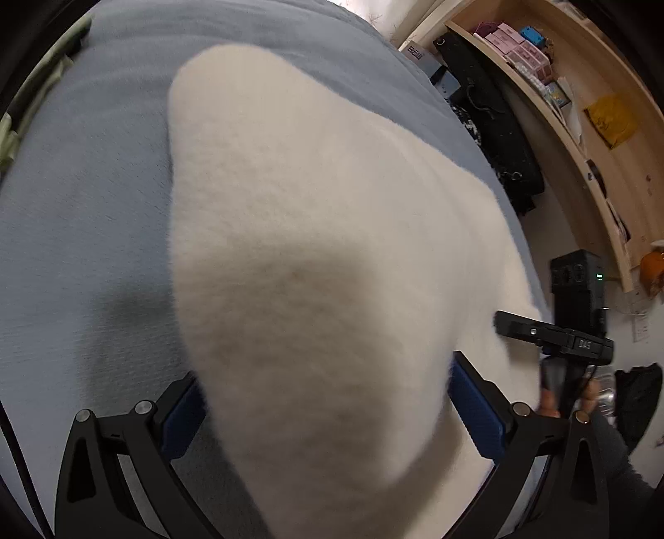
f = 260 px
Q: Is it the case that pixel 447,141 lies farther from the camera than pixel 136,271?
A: Yes.
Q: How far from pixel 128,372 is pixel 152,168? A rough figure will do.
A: 13 centimeters.
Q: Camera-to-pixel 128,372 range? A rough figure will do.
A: 9 centimeters.
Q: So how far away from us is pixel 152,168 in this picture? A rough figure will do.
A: 13 centimeters.
